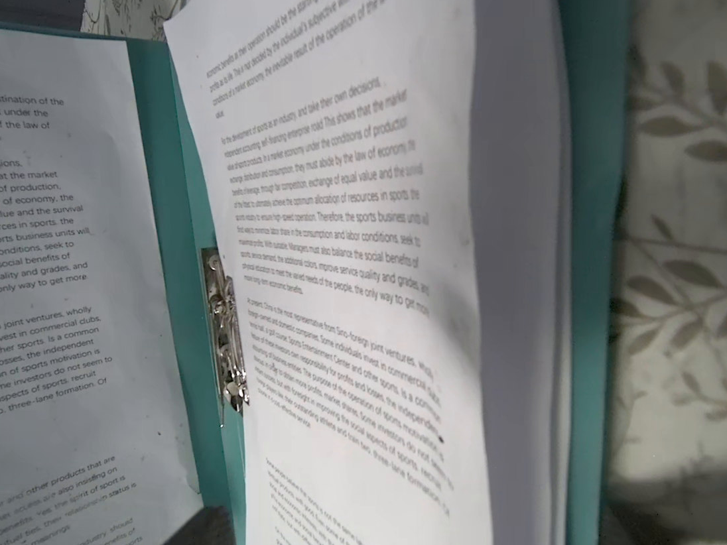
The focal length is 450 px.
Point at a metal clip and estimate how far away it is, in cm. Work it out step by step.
Pixel: (220, 292)
Edge pixels: (214, 249), (236, 410)
Apparent span = √((236 - 214)² + (410 - 249)²) = 162 px
Actual span ≈ 8.3 cm
Distance = focal length × actual span / apparent span = 450 × 8.3 / 162 = 23.1 cm
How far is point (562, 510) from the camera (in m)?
0.10
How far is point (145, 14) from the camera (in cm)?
28.6
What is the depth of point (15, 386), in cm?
21.2
